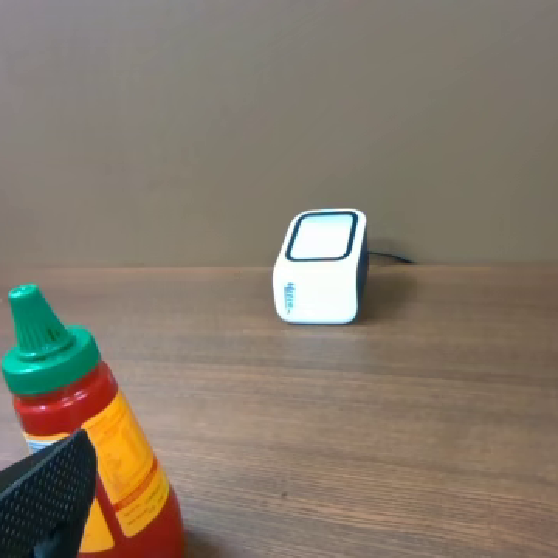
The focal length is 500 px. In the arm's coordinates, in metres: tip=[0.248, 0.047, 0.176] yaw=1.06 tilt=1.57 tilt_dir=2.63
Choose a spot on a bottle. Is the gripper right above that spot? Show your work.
Bottle: pixel (68, 397)
Where the gripper would land: below the picture
Offset right in the picture ≈ -0.126 m
Offset up in the picture ≈ 0.104 m
Picture right, in the arm's axes = (cos(yaw), sin(yaw)) = (cos(1.06), sin(1.06)) = (0.489, 0.872)
Picture up, in the arm's axes = (-sin(yaw), cos(yaw)) = (-0.872, 0.489)
Move = offset right × picture right + offset up × picture up = -0.126 × (0.489, 0.872) + 0.104 × (-0.872, 0.489) = (-0.152, -0.059) m
Target = tip + move = (0.248, 0.047) + (-0.152, -0.059) = (0.096, -0.012) m
Distance to move = √((-0.152)² + (-0.059)²) = 0.163 m
Lined up (within 0.02 m)? 0.163 ≥ 0.02, so no
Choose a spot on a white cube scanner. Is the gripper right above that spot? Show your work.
White cube scanner: pixel (323, 261)
Where the gripper would land: below the picture
Offset right in the picture ≈ -0.032 m
Offset up in the picture ≈ 0.404 m
Picture right, in the arm's axes = (cos(yaw), sin(yaw)) = (cos(1.06), sin(1.06)) = (0.489, 0.872)
Picture up, in the arm's axes = (-sin(yaw), cos(yaw)) = (-0.872, 0.489)
Move = offset right × picture right + offset up × picture up = -0.032 × (0.489, 0.872) + 0.404 × (-0.872, 0.489) = (-0.368, 0.170) m
Target = tip + move = (0.248, 0.047) + (-0.368, 0.170) = (-0.120, 0.217) m
Distance to move = √((-0.368)² + 0.170²) = 0.405 m
Lined up (within 0.02 m)? 0.405 ≥ 0.02, so no
